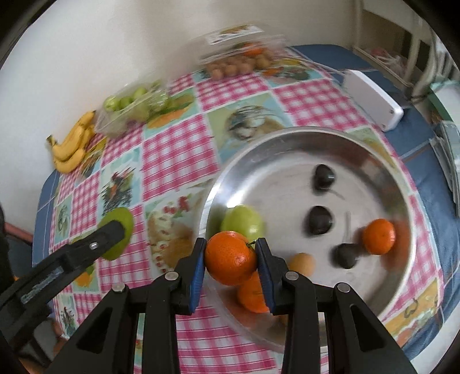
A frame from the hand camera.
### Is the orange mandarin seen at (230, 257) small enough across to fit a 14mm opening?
No

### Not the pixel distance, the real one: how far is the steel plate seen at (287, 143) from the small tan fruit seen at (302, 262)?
126mm

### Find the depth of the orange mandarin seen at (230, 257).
98mm

